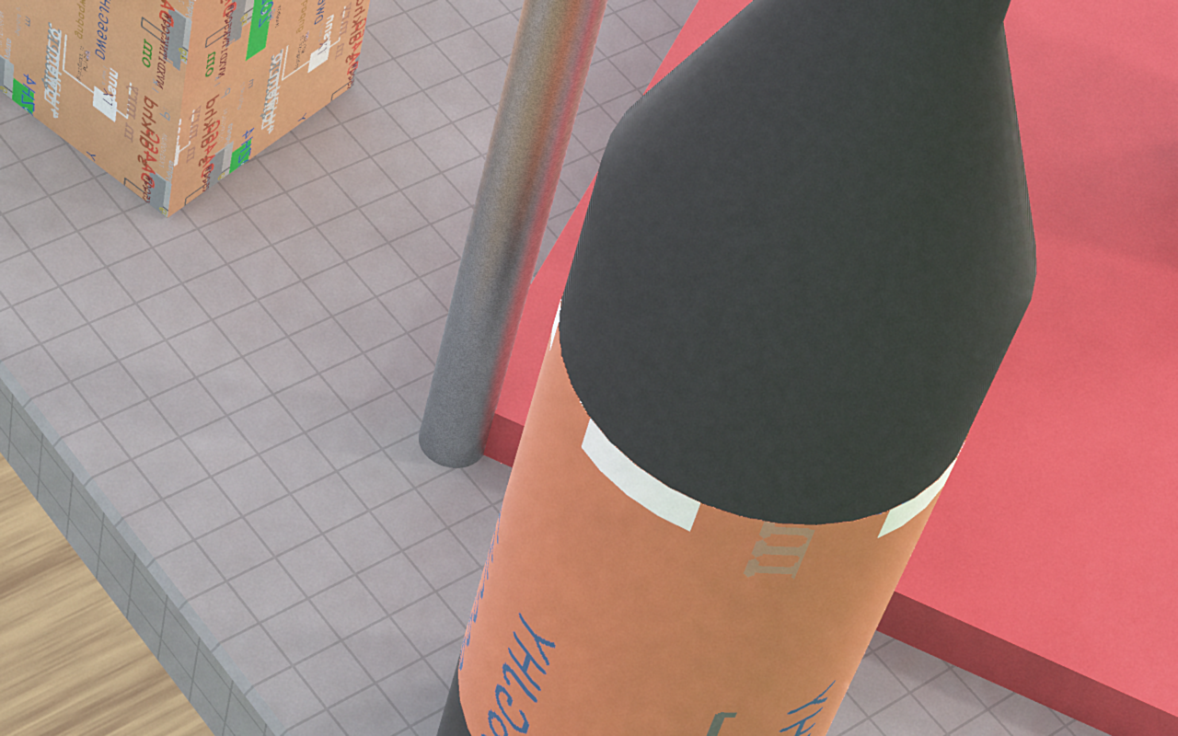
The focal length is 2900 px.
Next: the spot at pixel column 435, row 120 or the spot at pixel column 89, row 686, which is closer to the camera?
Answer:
Pretty sure it's the spot at pixel column 435, row 120.
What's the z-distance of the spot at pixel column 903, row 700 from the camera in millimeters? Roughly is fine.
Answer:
About 658 millimetres from the camera.
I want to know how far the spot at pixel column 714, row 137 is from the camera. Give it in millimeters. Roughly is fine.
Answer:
It's about 457 millimetres away.
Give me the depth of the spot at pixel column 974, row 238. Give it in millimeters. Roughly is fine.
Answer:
About 459 millimetres from the camera.
